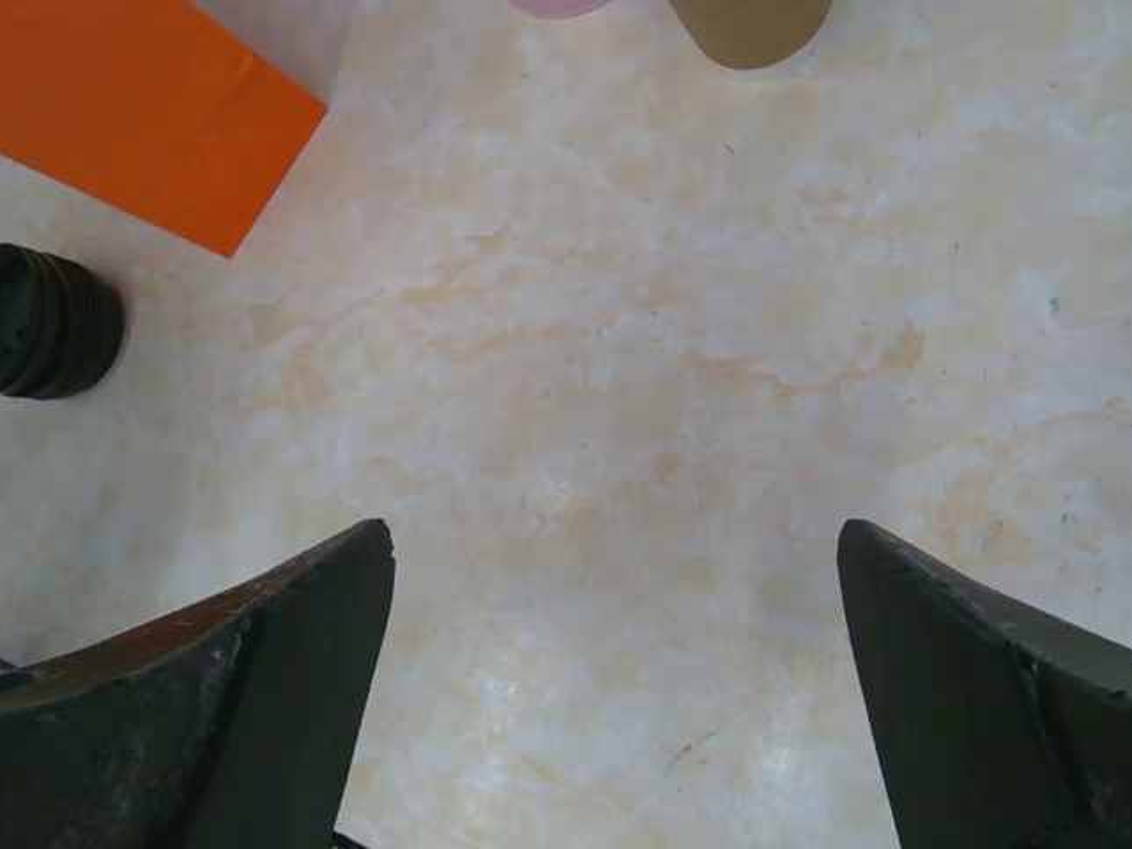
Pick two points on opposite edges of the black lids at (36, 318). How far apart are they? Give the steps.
Physical size: about 8.8 cm
Endpoints: (17, 397), (52, 254)
Size in pixels = sqrt((52 - 17)^2 + (397 - 254)^2) = 147 px
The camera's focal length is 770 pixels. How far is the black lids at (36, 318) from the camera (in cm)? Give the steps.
Distance = focal length * physical size / size in pixels = 770 * 8.8 / 147 = 46.1 cm
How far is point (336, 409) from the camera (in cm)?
41.6
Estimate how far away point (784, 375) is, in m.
0.330
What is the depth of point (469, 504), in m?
0.376
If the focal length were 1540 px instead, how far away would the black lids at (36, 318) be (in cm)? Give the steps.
Distance = focal length * physical size / size in pixels = 1540 * 8.8 / 147 = 92.2 cm
